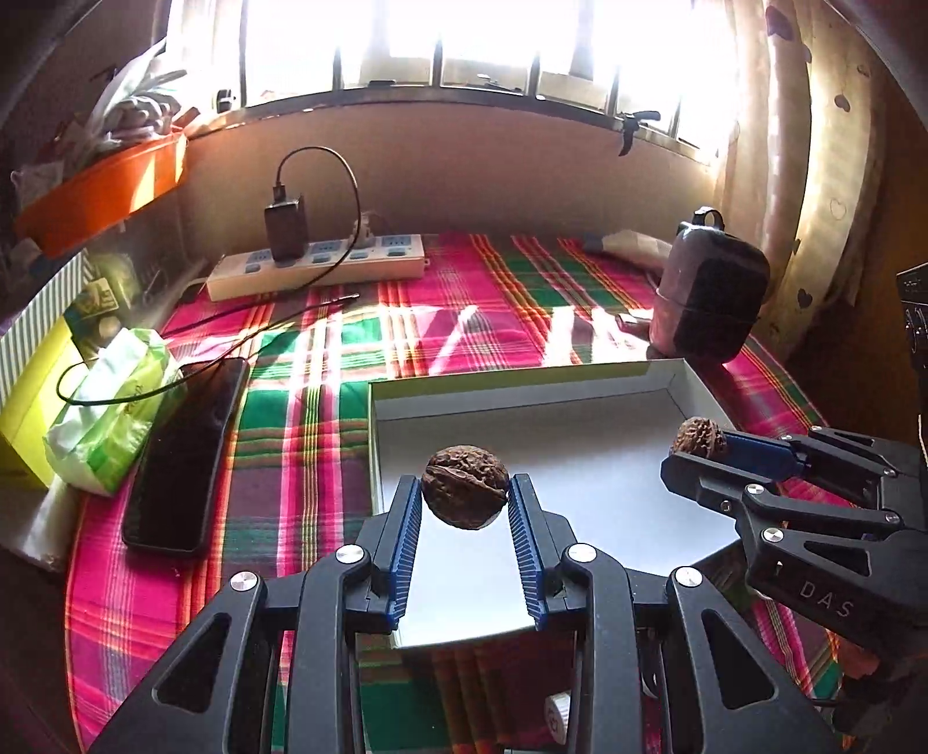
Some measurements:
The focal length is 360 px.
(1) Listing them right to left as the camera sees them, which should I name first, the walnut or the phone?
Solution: the walnut
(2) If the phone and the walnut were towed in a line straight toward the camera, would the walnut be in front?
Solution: yes
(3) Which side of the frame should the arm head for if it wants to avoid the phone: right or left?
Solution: right
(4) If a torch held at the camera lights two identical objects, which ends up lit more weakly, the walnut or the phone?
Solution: the phone
